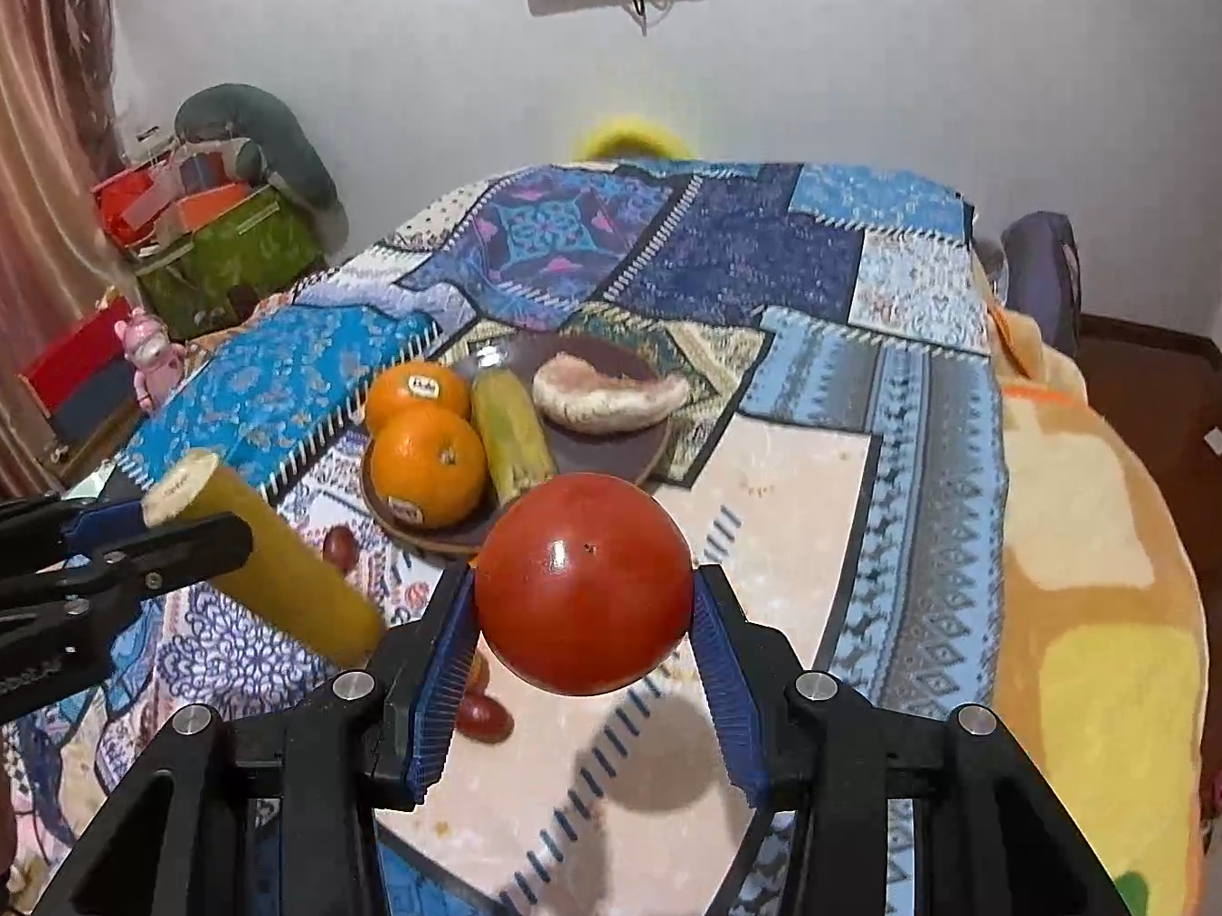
Input: How far does the round red tomato lie from the point of view of this shot? Measure in millimetres.
Output: 102
Input: More than 20 mm wide: is that true of the round red tomato?
Output: Yes
Input: What is the depth value of the patterned patchwork cloth at (x=582, y=867)? Measure in millimetres.
Output: 162
